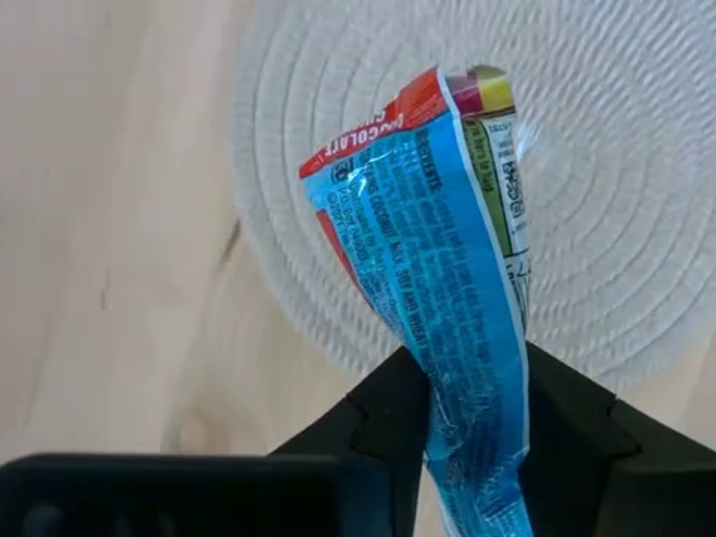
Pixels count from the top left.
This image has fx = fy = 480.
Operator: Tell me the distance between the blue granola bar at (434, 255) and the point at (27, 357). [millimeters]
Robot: 184
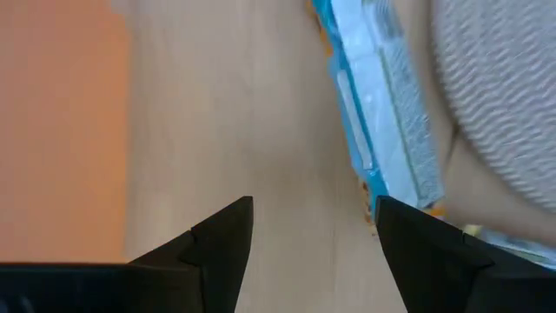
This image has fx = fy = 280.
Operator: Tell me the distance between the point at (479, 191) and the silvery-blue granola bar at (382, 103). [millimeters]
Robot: 72
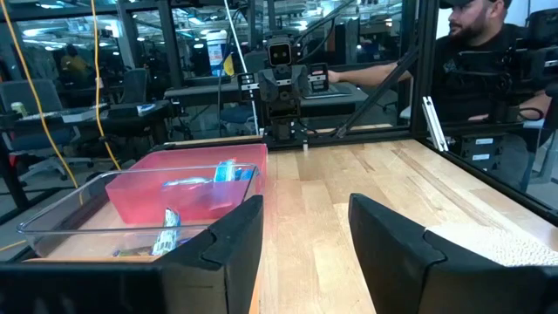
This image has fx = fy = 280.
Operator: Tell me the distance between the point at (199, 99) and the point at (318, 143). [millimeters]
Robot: 525
